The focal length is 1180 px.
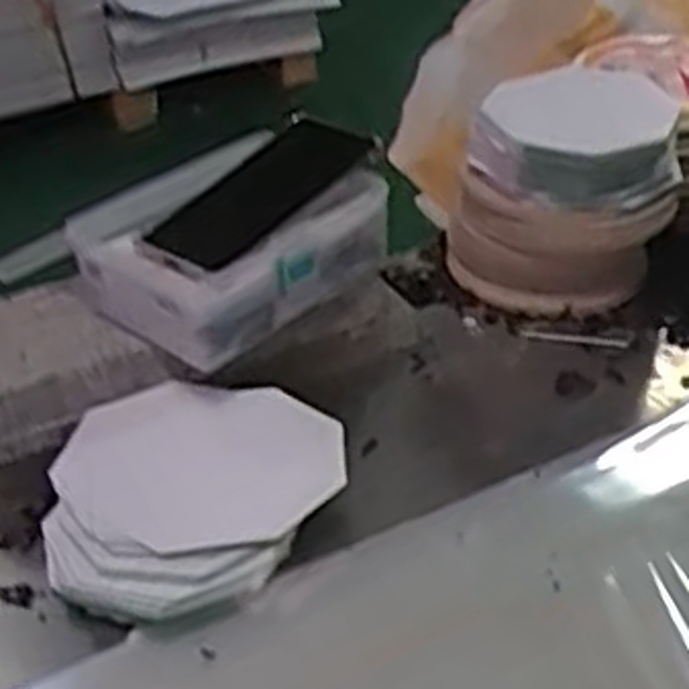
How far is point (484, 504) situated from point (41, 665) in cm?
27.4

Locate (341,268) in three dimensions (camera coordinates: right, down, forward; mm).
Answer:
(-1, -49, 789)

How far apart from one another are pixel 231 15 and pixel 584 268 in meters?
1.780

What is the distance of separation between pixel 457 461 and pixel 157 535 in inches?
7.78

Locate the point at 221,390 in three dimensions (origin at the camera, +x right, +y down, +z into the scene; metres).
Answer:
(-0.078, 0.030, 0.769)

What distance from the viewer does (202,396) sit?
76.7 centimetres

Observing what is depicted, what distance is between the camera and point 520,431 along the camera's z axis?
0.767m

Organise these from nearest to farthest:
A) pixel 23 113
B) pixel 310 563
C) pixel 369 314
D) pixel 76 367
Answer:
pixel 310 563
pixel 76 367
pixel 369 314
pixel 23 113

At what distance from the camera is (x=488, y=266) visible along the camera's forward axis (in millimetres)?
896

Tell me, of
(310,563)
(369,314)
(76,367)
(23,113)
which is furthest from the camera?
(23,113)

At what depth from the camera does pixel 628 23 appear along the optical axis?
126.1cm

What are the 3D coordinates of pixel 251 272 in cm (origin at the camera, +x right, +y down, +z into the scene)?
(-5.4, -4.2, 72.0)

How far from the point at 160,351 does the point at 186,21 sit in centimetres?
184.9

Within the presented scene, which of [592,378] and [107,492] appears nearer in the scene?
[107,492]

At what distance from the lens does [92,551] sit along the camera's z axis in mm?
682

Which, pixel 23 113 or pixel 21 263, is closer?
pixel 21 263

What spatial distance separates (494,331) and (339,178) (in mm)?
183

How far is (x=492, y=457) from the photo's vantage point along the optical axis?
753 millimetres

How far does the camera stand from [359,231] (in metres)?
0.783

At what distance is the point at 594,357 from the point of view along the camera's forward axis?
0.826m

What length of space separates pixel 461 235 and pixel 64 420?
33.6 centimetres

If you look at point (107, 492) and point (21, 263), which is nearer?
point (107, 492)

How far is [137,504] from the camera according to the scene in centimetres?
69.7
